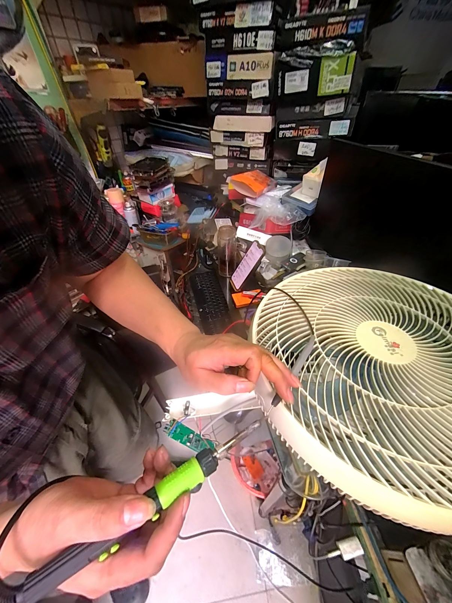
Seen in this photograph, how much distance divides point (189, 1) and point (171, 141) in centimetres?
45.9

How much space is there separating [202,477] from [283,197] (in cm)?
85.9

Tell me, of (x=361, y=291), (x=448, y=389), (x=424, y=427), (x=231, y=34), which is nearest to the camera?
(x=424, y=427)

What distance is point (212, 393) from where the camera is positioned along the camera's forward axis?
54.6 centimetres

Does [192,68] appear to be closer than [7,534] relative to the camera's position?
No

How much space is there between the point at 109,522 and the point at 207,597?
1.167 meters

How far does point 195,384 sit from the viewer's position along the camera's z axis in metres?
0.288

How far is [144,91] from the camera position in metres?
0.971

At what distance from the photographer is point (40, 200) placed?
208 millimetres

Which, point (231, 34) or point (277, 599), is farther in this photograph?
point (277, 599)

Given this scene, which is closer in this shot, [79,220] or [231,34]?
[79,220]

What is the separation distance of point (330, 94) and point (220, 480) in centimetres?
159.5

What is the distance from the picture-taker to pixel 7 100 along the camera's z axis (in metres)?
0.172

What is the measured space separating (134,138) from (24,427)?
1410 mm

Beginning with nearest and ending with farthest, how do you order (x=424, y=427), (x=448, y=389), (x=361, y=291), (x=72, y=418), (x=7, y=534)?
(x=7, y=534), (x=424, y=427), (x=448, y=389), (x=361, y=291), (x=72, y=418)

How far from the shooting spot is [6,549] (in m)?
0.188

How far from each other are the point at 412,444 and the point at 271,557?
3.586ft

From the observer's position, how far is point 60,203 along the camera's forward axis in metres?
0.224

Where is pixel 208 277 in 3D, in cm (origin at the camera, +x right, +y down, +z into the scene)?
(-7.7, -10.8, 106.0)

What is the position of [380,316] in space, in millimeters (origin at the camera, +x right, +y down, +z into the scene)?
(262, 25, 395)

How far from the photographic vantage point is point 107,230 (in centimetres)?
29.9

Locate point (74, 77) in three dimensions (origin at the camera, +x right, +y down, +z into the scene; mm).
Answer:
(-596, -881, 917)

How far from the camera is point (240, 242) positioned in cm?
88.5
